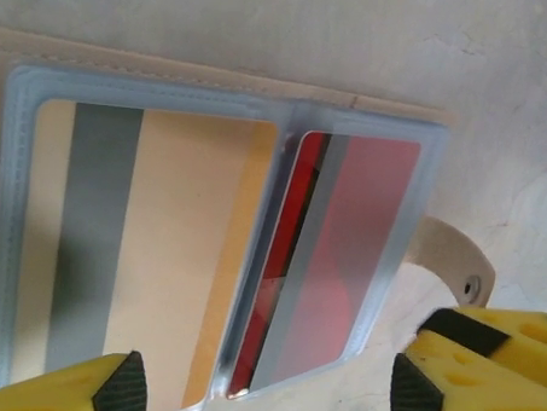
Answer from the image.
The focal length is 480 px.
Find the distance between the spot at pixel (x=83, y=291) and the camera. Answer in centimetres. 9.8 centimetres
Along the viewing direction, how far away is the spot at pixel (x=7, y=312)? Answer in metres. 0.091 metres
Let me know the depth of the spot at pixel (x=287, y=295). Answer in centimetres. 14.3 centimetres
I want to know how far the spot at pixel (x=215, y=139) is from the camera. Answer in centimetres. 10.5 centimetres
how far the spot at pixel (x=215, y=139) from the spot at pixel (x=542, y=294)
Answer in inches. 14.1 inches
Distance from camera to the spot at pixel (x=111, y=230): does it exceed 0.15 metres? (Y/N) N
